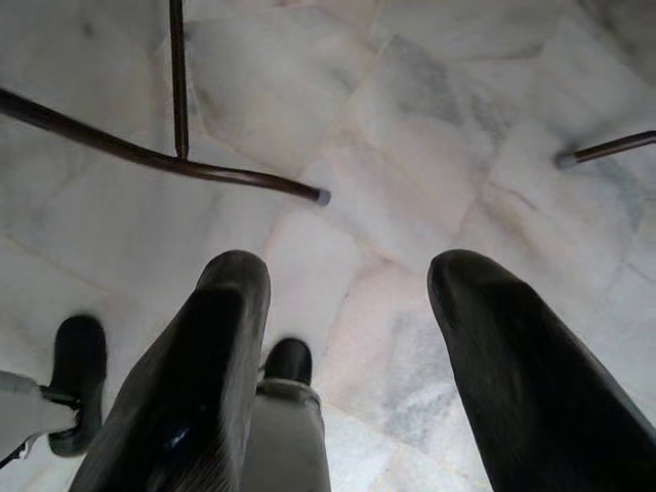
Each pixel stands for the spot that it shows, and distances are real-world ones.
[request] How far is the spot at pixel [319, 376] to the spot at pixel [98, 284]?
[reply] Looks like 367 millimetres.
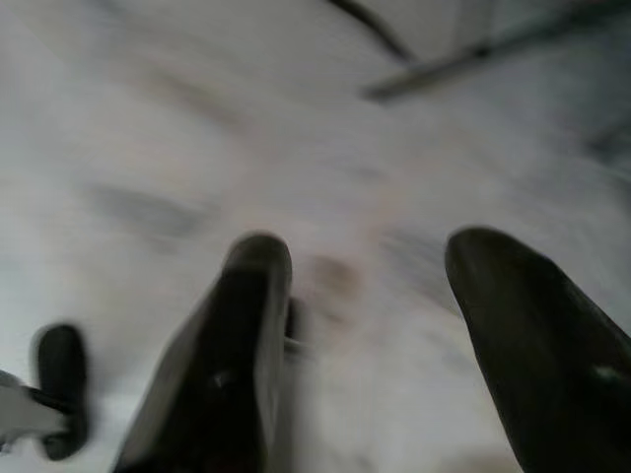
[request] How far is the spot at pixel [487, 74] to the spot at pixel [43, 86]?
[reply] Looks like 804 millimetres.
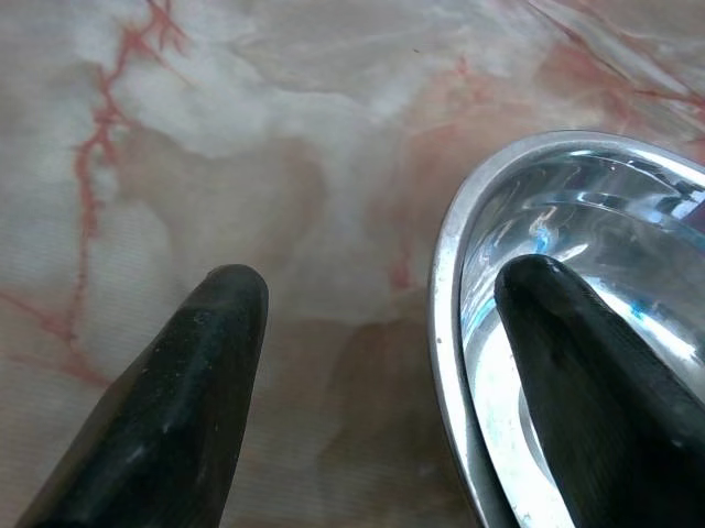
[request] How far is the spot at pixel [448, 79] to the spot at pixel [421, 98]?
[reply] Looks like 27 millimetres.
